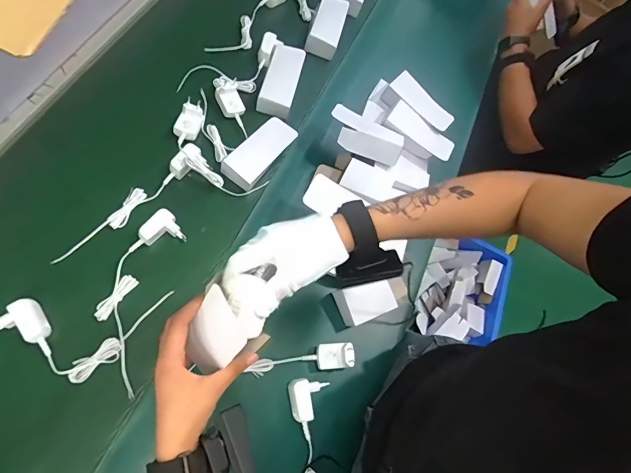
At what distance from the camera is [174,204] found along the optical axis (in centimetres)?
65.2

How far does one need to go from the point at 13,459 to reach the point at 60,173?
1.514 ft

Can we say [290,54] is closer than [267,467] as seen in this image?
No

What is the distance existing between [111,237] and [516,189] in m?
0.585

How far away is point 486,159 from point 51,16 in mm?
1214

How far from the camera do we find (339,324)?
658 millimetres

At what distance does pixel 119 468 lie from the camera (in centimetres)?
55.5

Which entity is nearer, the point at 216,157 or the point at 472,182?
the point at 472,182

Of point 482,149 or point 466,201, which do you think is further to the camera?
point 482,149

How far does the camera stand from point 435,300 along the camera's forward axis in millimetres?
1258

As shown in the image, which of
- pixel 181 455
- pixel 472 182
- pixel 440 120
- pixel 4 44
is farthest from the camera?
pixel 440 120

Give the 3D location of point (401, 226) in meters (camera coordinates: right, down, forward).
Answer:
(0.086, -0.010, 0.378)

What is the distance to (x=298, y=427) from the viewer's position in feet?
1.945

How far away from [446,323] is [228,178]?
2.670 ft

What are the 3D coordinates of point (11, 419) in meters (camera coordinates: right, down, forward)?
(-0.445, 0.268, 0.556)

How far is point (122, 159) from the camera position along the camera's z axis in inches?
28.59

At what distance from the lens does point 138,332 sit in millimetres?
576

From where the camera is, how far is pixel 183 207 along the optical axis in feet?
2.162

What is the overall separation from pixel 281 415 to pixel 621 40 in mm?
957

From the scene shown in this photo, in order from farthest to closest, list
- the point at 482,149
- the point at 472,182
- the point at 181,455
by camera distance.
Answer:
the point at 482,149, the point at 472,182, the point at 181,455

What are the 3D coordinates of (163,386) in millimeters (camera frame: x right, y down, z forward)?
(-142, 140, 354)

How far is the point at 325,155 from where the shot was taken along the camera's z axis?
0.778 metres

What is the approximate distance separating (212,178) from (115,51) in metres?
0.304
